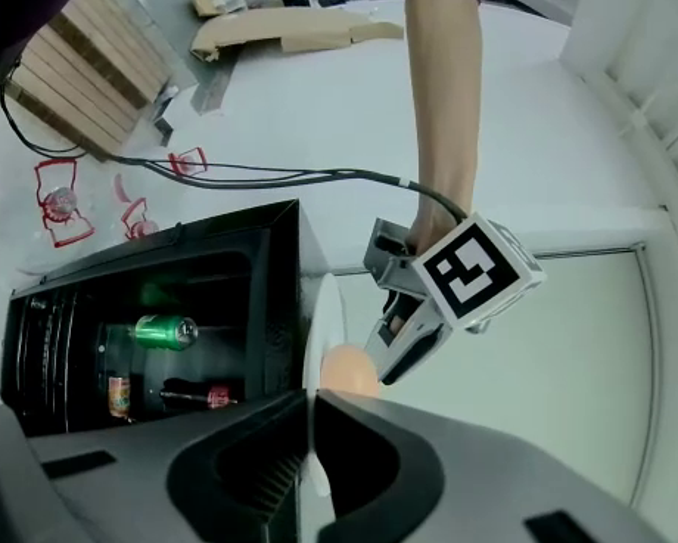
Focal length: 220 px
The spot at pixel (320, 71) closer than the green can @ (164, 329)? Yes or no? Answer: No
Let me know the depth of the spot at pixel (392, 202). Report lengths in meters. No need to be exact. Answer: About 0.73 m
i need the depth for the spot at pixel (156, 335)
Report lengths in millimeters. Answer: About 285 mm
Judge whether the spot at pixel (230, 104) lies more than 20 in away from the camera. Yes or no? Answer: Yes
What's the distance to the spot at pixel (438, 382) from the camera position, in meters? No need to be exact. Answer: About 0.72 m
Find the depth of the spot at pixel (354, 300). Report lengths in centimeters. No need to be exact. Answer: About 79 cm
